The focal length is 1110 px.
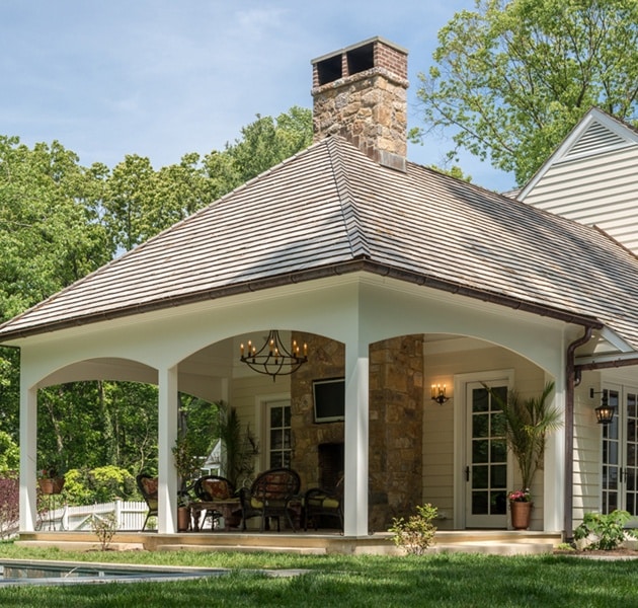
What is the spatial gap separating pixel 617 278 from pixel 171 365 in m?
7.73

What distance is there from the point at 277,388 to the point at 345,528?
600cm

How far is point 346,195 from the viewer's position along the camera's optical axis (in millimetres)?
13531

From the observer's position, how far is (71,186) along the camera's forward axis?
3409 cm

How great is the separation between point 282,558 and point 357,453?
4.38 ft

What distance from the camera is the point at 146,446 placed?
111 ft

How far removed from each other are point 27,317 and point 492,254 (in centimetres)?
663

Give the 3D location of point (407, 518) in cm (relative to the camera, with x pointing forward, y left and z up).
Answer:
(1480, -118, -285)

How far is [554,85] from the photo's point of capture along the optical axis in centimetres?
3425

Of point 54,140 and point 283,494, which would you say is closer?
point 283,494

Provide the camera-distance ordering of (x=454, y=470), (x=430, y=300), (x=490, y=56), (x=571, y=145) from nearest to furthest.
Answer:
1. (x=430, y=300)
2. (x=454, y=470)
3. (x=571, y=145)
4. (x=490, y=56)

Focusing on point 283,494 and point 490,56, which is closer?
point 283,494

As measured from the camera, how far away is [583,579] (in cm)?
845

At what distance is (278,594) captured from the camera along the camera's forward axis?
7109 millimetres

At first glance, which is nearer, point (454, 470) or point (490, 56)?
point (454, 470)

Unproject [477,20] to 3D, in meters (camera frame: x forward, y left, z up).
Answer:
(36.19, -5.16, 9.22)

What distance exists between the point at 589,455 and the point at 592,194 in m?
8.03

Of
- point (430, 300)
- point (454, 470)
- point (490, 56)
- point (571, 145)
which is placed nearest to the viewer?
point (430, 300)

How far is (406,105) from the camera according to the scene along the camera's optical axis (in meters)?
17.0

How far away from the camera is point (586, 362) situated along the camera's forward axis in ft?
46.7

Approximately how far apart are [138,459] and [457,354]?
19763 mm

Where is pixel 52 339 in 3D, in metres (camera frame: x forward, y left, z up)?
(15.59, 3.74, -0.50)

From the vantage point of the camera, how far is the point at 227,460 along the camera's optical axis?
58.0 feet
